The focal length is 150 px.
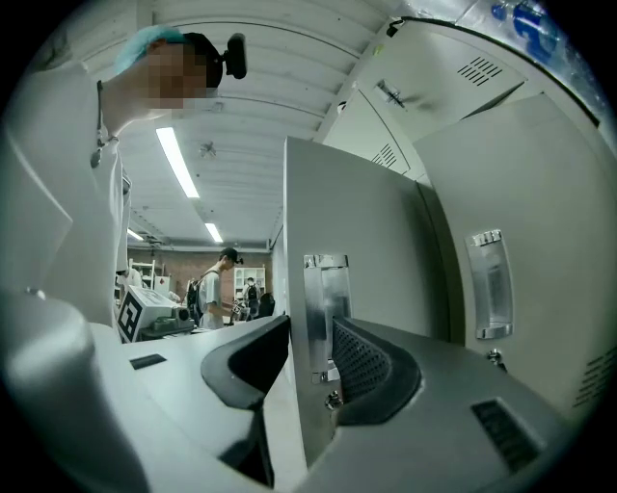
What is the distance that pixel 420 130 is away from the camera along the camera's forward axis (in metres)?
0.182

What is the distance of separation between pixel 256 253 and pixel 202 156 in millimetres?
4018

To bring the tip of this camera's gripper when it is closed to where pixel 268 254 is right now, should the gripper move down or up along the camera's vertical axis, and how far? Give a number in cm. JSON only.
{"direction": "down", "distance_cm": 26.0}

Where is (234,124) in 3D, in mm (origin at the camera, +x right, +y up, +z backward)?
(-836, 1363, -1248)

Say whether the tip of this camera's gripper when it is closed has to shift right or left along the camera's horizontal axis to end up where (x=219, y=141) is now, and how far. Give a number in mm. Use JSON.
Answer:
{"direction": "left", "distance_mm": 1102}

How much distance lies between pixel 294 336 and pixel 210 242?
5.338 metres

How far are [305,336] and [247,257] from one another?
16.978 feet

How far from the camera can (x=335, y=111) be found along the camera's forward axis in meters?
1.164

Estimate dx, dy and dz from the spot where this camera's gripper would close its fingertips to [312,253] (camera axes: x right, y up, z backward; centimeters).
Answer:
(1.0, 4.7, -0.8)

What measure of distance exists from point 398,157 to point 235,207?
3212 mm

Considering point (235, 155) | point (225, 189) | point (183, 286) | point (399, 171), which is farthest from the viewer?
point (183, 286)

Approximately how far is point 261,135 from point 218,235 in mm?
2819

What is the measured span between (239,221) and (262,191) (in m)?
1.426

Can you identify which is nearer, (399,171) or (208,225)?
(399,171)

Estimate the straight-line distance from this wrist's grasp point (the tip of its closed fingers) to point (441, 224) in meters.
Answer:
0.256

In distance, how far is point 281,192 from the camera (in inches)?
102.00

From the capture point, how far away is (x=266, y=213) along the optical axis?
10.691 feet

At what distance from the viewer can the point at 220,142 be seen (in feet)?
4.635

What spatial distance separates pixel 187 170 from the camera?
4.295 feet

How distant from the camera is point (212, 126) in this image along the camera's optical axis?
1.188 meters

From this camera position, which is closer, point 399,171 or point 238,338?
point 238,338

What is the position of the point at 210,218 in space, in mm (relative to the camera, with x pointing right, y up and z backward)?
(-2408, 681, -3135)

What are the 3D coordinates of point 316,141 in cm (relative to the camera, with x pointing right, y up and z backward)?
(9.1, 128.8, -156.1)

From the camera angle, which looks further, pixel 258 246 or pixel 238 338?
pixel 258 246

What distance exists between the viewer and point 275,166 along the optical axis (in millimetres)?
1969

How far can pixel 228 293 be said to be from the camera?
14.022ft

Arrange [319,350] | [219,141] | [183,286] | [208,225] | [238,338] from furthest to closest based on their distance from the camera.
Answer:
[183,286] > [208,225] > [219,141] > [319,350] > [238,338]
